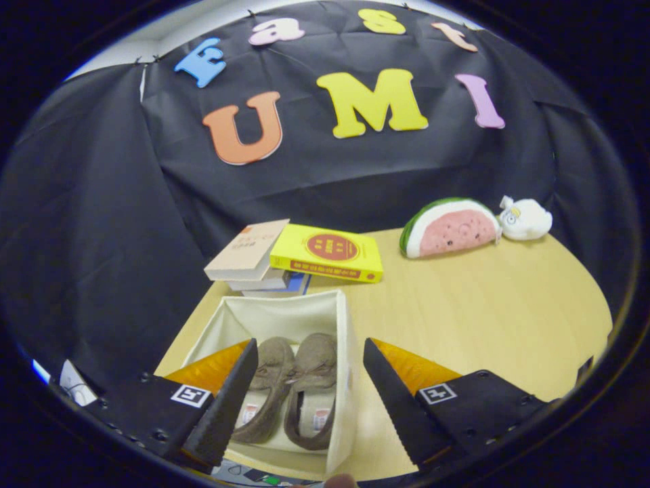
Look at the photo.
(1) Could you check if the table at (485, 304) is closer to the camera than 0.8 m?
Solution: yes
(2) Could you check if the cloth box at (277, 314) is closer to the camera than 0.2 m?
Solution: no
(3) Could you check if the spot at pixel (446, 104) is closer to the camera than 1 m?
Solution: yes
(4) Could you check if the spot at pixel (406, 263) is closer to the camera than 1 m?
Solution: yes
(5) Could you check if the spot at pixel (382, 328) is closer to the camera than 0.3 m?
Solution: no
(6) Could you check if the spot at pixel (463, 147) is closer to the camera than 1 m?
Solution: yes
